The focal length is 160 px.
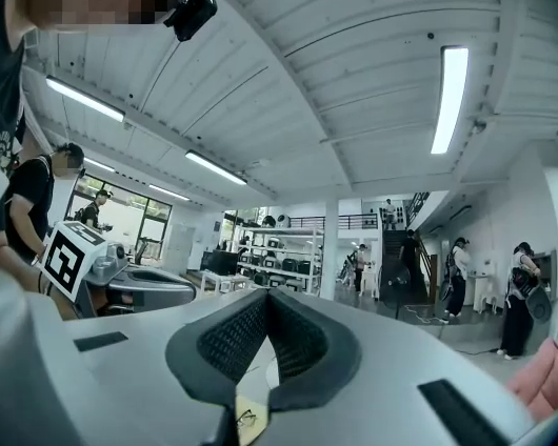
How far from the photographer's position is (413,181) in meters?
2.478

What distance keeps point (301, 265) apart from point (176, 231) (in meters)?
4.547

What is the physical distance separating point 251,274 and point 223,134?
300.2cm

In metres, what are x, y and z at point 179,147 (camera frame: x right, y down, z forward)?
(-1.607, -1.212, 2.150)

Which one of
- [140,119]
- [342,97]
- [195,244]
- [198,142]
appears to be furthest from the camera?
[195,244]

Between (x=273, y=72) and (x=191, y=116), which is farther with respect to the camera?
(x=191, y=116)

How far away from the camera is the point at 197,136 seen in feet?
7.114

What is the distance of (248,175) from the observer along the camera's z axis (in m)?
3.380

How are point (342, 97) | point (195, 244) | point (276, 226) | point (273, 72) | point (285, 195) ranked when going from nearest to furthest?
point (273, 72), point (342, 97), point (276, 226), point (285, 195), point (195, 244)

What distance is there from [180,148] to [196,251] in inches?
169.04

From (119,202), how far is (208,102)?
5.249 m

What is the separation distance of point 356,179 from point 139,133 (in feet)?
13.710

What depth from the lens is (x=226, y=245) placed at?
17.786ft

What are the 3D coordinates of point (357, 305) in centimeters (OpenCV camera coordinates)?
(187.4, 197.5, 344.0)

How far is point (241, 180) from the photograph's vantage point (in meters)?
2.791

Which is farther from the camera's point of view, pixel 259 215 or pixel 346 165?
pixel 259 215

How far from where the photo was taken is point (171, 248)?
16.112 feet

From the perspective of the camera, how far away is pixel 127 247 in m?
4.146

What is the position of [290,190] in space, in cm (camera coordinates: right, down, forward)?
(28.8, -82.2, 403.8)

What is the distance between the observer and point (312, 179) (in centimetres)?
324.1

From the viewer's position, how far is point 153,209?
185.75 inches

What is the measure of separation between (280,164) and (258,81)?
1.613 meters

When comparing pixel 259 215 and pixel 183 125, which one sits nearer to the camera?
pixel 183 125
